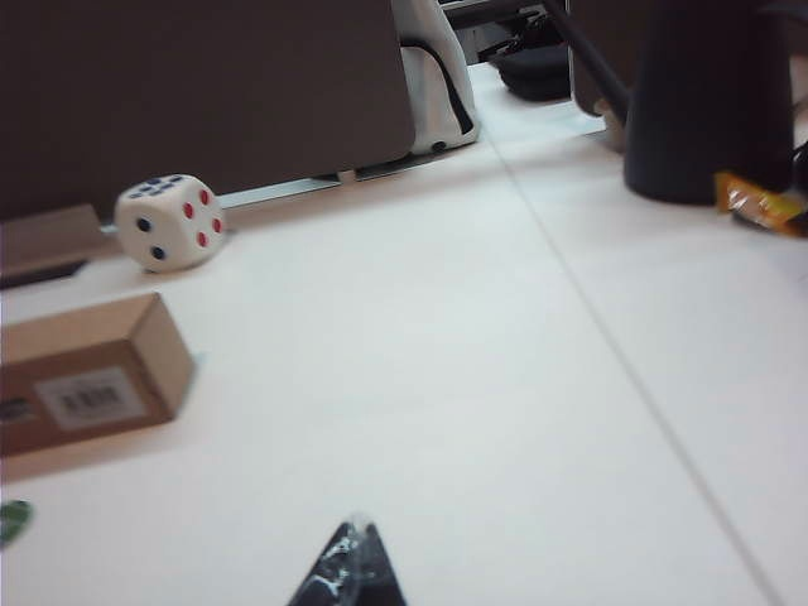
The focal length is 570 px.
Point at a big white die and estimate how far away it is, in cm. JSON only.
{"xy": [169, 221], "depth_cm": 58.0}
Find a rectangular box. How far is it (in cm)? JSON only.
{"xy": [105, 369], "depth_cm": 36.3}
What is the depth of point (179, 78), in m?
0.676
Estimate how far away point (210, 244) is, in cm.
62.4
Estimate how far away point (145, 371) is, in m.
0.368
